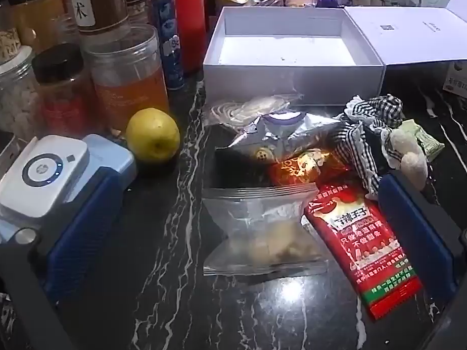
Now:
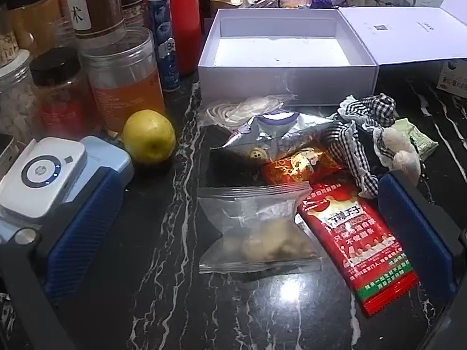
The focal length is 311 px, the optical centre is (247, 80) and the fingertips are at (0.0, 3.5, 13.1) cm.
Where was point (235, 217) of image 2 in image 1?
[241, 218]
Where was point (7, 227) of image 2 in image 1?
[7, 226]
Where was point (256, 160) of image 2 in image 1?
[262, 160]
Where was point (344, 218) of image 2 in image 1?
[351, 220]
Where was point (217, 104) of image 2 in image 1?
[222, 103]
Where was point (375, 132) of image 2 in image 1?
[383, 133]
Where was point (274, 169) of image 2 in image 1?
[280, 170]
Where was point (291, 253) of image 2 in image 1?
[297, 256]
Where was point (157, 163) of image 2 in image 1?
[161, 163]
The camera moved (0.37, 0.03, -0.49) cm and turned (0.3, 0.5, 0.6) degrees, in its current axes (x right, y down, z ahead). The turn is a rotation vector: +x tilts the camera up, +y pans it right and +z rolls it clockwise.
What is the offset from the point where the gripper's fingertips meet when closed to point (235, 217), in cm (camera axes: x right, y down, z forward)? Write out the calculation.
Same point in image 1: (241, 218)
Lens distortion: too large to triangulate
Depth ≈ 21.0 cm
Right of the camera ≈ -0.8 cm
Down from the camera ≈ 9.9 cm
Offset = (right, down, depth) - fingertips = (-0.8, 9.9, 21.0) - (0.0, 3.5, 13.1) = (-0.8, 6.4, 7.9) cm
If I closed now, would that point be between the fingertips? no
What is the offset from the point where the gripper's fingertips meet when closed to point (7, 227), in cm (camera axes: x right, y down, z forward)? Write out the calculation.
Same point in image 1: (7, 226)
Lens distortion: too large to triangulate
Depth ≈ 18.4 cm
Right of the camera ≈ -20.5 cm
Down from the camera ≈ 12.6 cm
Offset = (right, down, depth) - fingertips = (-20.5, 12.6, 18.4) - (0.0, 3.5, 13.1) = (-20.5, 9.1, 5.3) cm
If I closed now, would that point be between the fingertips? no
